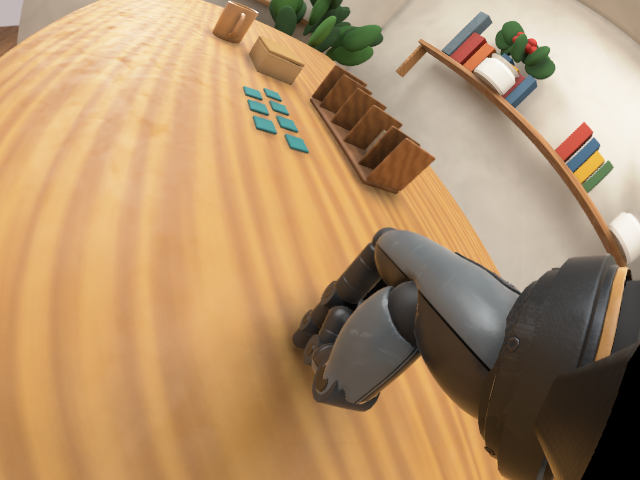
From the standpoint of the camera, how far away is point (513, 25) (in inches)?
35.20

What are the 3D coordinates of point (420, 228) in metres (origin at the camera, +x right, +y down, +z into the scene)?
(0.179, -0.020, 0.436)

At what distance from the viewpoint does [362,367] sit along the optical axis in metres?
0.084

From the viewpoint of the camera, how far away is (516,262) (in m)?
1.304

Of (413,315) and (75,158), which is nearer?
(413,315)

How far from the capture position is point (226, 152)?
0.246 meters

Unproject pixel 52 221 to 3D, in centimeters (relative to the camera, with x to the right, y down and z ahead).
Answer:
(-17.5, -1.2, 10.3)

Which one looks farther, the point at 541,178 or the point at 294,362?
the point at 541,178

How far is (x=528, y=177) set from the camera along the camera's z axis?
4.056 ft

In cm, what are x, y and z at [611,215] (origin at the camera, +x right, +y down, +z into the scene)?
(170.3, -14.3, 80.0)

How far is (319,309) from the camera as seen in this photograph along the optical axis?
152 millimetres

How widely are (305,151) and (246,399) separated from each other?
301 mm

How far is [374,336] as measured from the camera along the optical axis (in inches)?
3.22

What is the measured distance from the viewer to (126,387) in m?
0.092

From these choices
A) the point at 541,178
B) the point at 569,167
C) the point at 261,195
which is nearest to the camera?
the point at 261,195

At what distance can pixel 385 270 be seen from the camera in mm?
108

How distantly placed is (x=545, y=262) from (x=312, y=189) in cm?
164.3

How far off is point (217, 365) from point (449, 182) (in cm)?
190.7

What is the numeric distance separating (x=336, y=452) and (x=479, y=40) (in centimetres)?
212.4

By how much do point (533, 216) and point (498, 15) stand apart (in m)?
1.691

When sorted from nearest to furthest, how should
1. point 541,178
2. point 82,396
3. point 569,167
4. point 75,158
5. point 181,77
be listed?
1. point 82,396
2. point 75,158
3. point 181,77
4. point 569,167
5. point 541,178
